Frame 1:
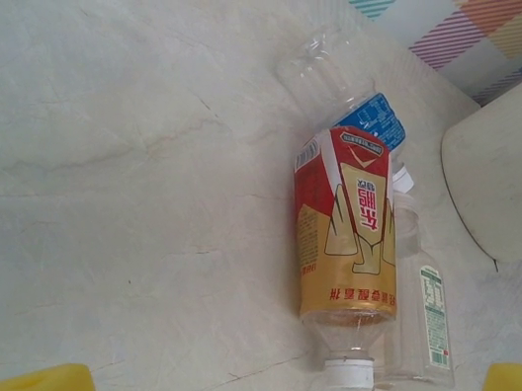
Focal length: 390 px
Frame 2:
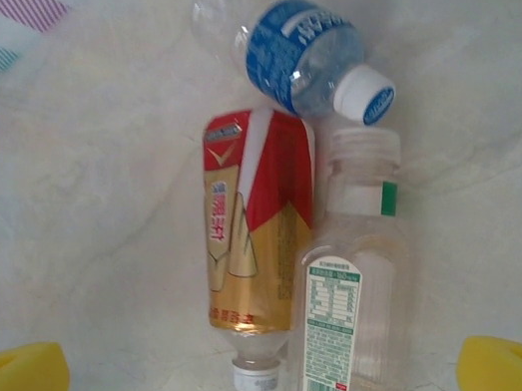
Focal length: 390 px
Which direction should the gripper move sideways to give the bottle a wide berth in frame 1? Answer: left
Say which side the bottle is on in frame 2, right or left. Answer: right
